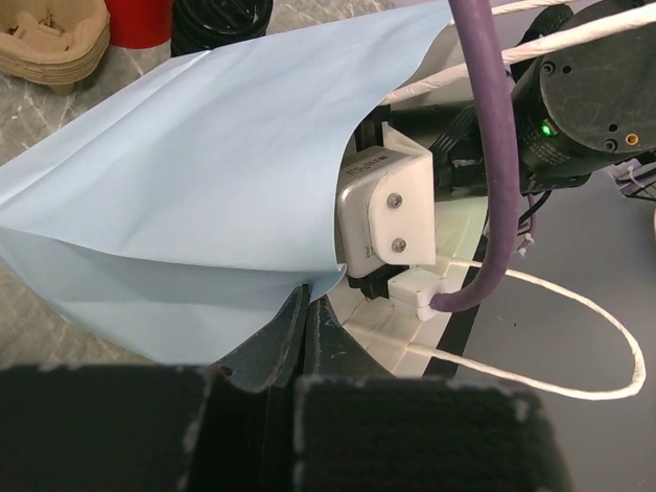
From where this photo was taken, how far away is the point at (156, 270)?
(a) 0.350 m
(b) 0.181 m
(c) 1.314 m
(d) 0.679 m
(b) 0.181 m
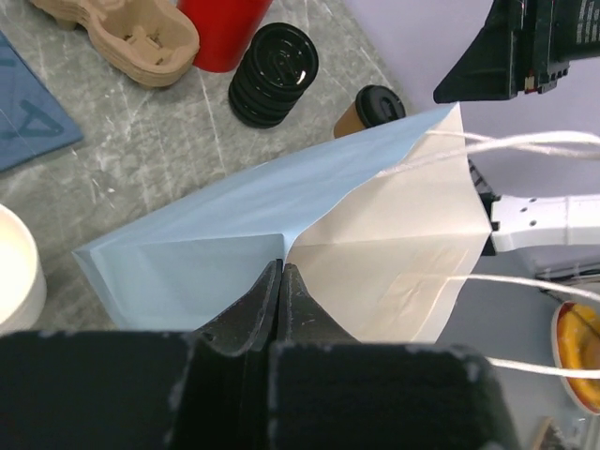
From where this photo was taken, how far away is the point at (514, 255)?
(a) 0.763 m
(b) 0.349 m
(a) 0.763 m
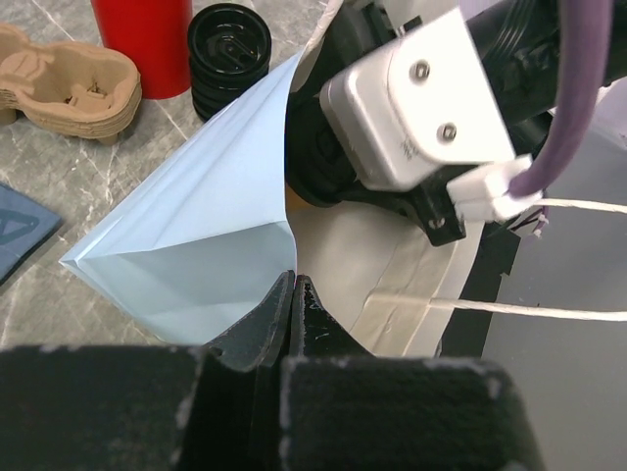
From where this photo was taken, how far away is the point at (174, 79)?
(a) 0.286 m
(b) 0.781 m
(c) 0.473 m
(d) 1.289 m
(c) 0.473 m
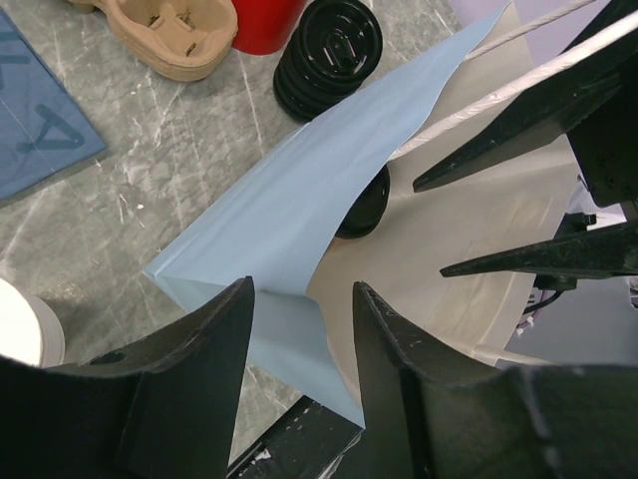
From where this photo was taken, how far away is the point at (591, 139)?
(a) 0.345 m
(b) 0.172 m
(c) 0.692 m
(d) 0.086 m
(b) 0.172 m
